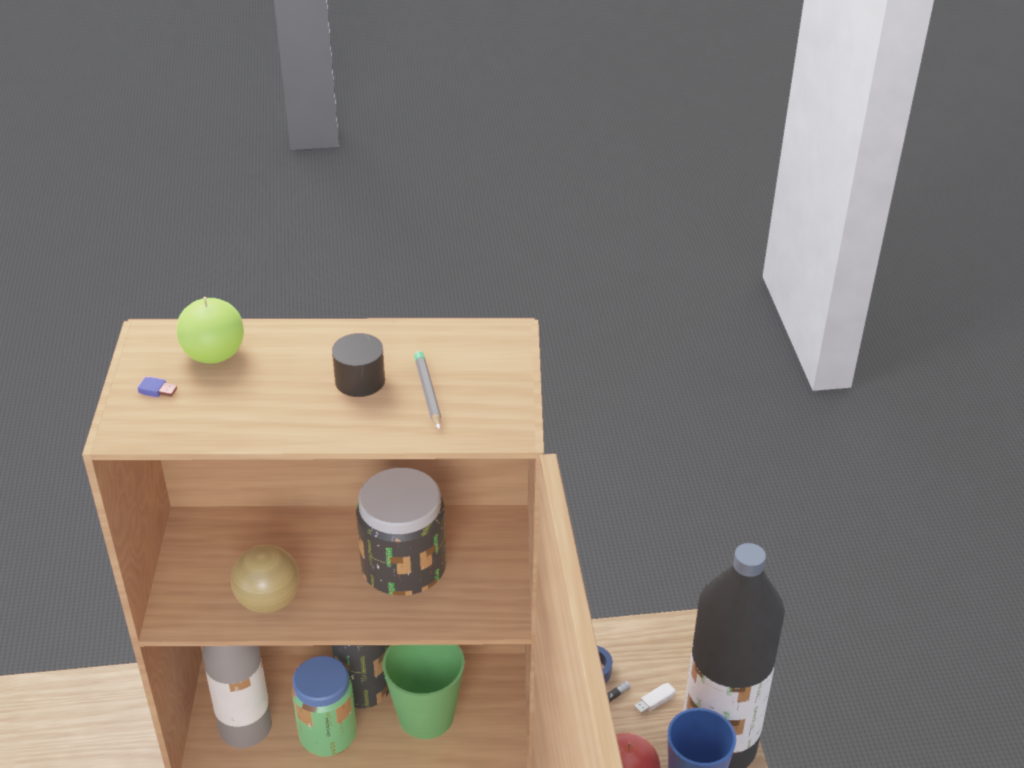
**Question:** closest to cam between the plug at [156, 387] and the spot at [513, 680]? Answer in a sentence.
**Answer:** Of the two, the plug at [156, 387] and the spot at [513, 680], the one nearest the camera is the plug at [156, 387].

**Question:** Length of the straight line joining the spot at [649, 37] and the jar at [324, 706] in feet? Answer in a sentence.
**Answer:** distance from the spot at [649, 37] to the jar at [324, 706] is roughly 10 ft

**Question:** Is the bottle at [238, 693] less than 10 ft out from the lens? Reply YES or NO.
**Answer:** YES

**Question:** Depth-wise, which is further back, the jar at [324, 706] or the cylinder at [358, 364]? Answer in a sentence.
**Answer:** Checking the jar at [324, 706] against the cylinder at [358, 364], the farther from the camera turns out to be the jar.

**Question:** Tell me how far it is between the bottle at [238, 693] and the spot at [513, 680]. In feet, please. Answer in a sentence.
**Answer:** The real-world distance between the bottle at [238, 693] and the spot at [513, 680] is approximately 1 ft.

